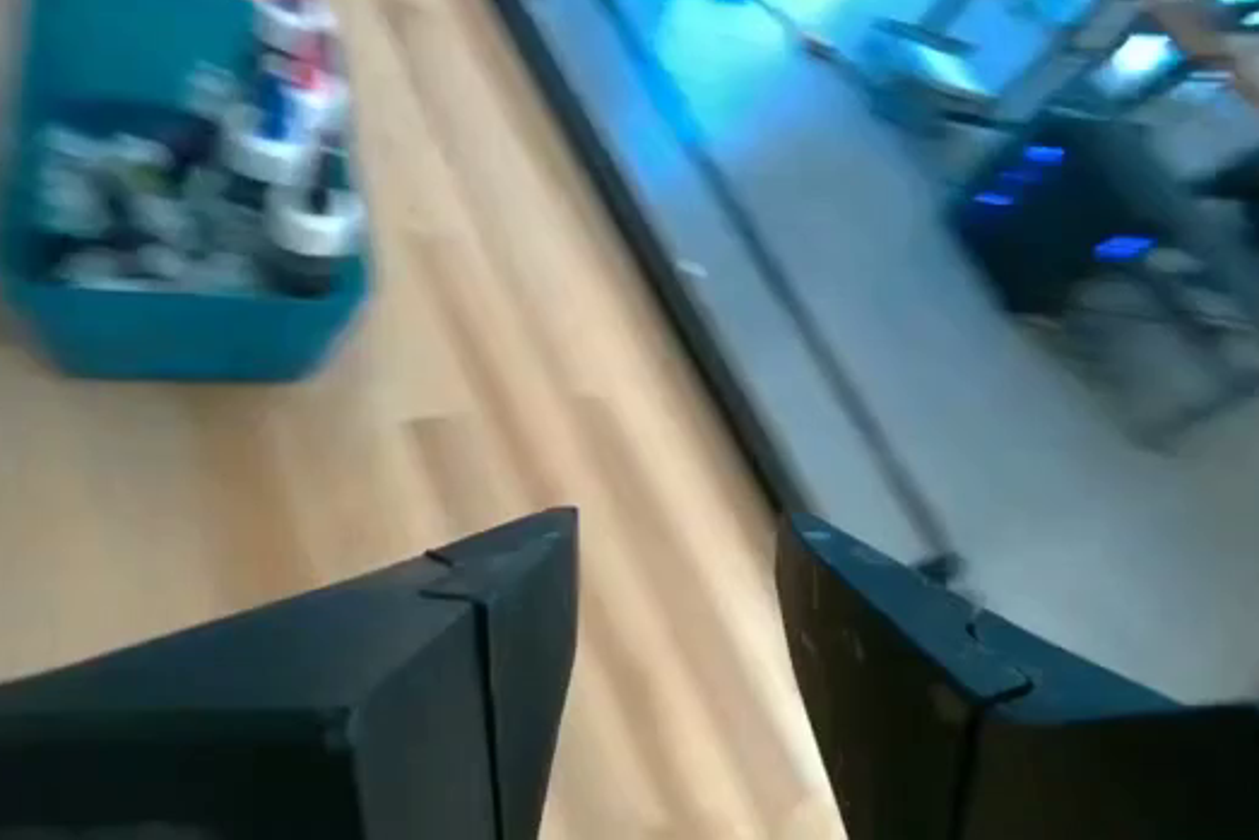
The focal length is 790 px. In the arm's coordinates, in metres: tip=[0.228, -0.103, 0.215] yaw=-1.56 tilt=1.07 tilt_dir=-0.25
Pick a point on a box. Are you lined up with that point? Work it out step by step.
Box: pixel (167, 239)
Where the gripper would land, going straight down: (364, 817)
Offset right in the picture: about -0.131 m
Offset up in the picture: about 0.204 m
Picture right, in the arm's axes = (cos(yaw), sin(yaw)) = (cos(-1.56), sin(-1.56)) = (0.011, -1.000)
Picture up, in the arm's axes = (-sin(yaw), cos(yaw)) = (1.000, 0.011)
Move = offset right * picture right + offset up * picture up = -0.131 * (0.011, -1.000) + 0.204 * (1.000, 0.011) = (0.203, 0.133) m
Target = tip + move = (0.228, -0.103) + (0.203, 0.133) = (0.431, 0.030) m
Distance to move = sqrt(0.203^2 + 0.133^2) = 0.243 m
Lined up (within 0.02 m)? 0.243 >= 0.02, so no
